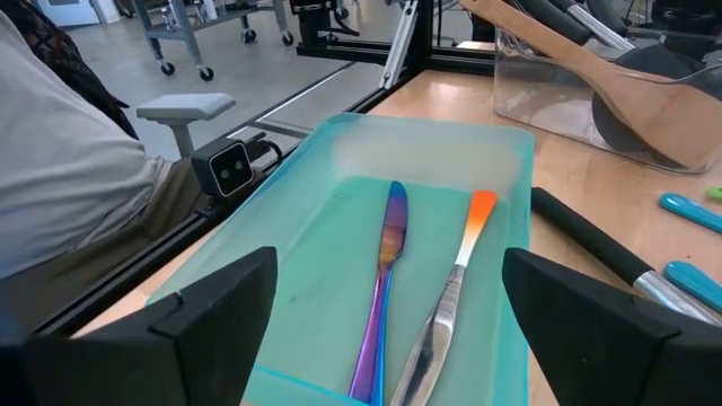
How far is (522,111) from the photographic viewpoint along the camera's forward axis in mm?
444

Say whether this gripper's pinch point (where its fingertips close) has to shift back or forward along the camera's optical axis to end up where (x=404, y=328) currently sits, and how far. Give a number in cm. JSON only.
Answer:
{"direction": "forward", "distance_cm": 13.3}

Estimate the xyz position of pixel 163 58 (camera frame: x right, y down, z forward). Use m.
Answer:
(-1.917, -1.385, 3.541)

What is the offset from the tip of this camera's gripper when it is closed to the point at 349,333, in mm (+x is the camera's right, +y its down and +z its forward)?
(-18, 70, 133)

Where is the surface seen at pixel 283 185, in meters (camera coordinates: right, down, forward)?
(-0.064, -0.013, 0.311)

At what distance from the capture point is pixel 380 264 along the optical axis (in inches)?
11.17

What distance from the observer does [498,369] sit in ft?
0.706

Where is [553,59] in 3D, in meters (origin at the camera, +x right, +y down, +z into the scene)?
(0.201, -0.146, 0.377)

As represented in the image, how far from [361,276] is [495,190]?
15.6cm

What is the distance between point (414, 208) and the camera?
342mm

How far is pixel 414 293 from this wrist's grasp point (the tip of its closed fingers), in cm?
16.5

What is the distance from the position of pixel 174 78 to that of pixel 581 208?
3709 millimetres

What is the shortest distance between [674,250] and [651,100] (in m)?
0.142

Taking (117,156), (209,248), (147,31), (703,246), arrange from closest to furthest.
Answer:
(209,248) < (703,246) < (117,156) < (147,31)

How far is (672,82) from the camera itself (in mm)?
316

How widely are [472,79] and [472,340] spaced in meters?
0.472

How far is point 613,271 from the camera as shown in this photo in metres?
0.255

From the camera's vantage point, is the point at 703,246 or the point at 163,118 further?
the point at 163,118

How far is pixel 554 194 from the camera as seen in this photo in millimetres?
340

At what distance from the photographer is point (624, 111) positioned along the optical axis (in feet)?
1.127

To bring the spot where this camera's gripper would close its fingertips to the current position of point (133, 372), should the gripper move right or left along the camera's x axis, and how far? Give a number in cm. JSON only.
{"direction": "left", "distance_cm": 4.1}

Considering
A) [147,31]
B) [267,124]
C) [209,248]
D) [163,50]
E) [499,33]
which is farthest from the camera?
[163,50]

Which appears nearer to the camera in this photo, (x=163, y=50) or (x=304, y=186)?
(x=304, y=186)

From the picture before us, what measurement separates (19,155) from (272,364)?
0.390 m

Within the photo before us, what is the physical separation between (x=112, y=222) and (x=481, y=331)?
482 mm

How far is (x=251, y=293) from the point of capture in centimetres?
8.6

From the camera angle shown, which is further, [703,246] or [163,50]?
[163,50]
